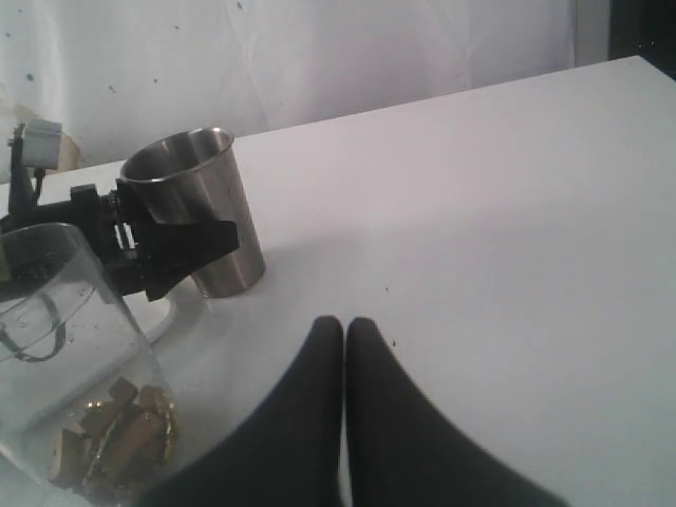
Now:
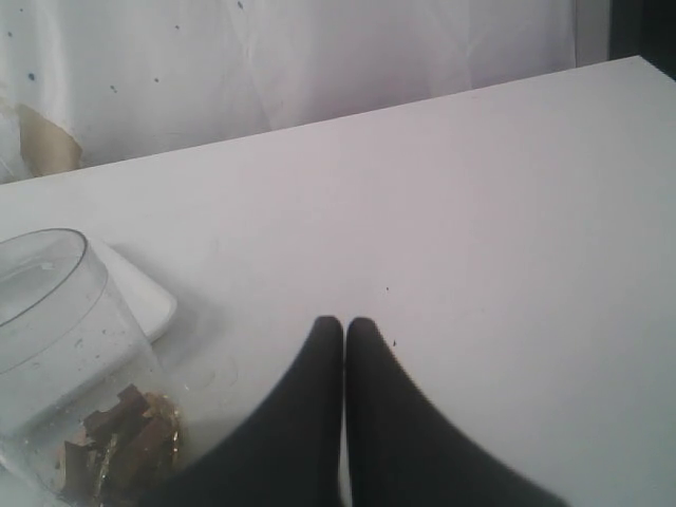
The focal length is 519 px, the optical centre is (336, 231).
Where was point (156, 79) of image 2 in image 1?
[155, 80]
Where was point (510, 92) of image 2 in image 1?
[510, 91]
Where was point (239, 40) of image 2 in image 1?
[238, 40]
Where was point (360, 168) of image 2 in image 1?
[360, 167]
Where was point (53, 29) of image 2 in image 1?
[51, 29]
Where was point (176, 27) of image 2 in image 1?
[175, 28]
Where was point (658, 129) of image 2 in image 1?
[659, 127]
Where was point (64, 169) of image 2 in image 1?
[63, 169]
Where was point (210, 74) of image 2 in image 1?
[209, 74]
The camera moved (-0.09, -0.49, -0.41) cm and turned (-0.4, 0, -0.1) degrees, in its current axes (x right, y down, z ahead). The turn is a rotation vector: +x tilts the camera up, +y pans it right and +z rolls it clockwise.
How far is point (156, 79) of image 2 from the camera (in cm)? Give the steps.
In image 1: (155, 80)
Lens distortion: small
Corrected for the turn = (155, 80) rotated by (0.4, 0, 0.1) degrees = (155, 76)
Parallax in y = 76 - 79 = -3 px, too small to triangulate
Depth by eye ≈ 87.7 cm
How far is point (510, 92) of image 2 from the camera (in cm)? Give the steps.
In image 1: (510, 91)
Lens distortion: small
Corrected for the turn = (510, 91) rotated by (0.4, 0, 0.1) degrees = (511, 87)
Parallax in y = 87 - 92 = -5 px, too small to triangulate
Depth by eye ≈ 74.7 cm
